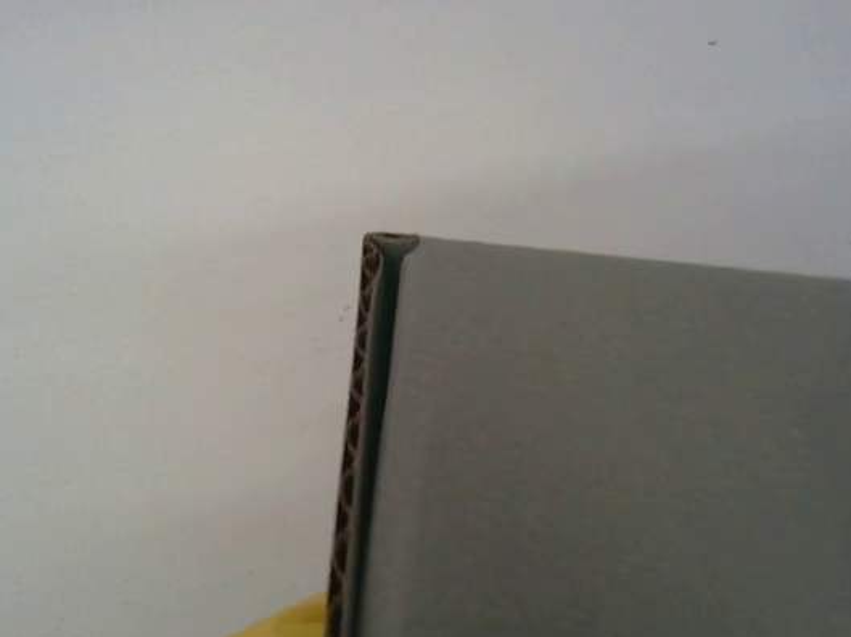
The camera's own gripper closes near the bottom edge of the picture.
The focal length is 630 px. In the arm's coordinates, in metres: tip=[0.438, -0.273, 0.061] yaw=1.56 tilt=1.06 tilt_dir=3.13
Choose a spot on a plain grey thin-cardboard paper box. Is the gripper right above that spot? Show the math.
Plain grey thin-cardboard paper box: at (626, 530)
Where the gripper would land: (406, 620)
Error right in the picture ≈ 0.022 m
Error up in the picture ≈ -0.002 m
Picture right, in the arm's axes = (cos(yaw), sin(yaw)) = (cos(1.56), sin(1.56)) = (0.011, 1.000)
Picture up, in the arm's axes = (-sin(yaw), cos(yaw)) = (-1.000, 0.011)
Move = error right × picture right + error up × picture up = 0.022 × (0.011, 1.000) + (-0.002) × (-1.000, 0.011) = (0.002, 0.022) m
Goal = tip + move = (0.438, -0.273) + (0.002, 0.022) = (0.440, -0.251) m
Length of the move = √(0.002² + 0.022²) = 0.022 m
Lined up (within 0.02 m)? 0.022 ≥ 0.02, so no
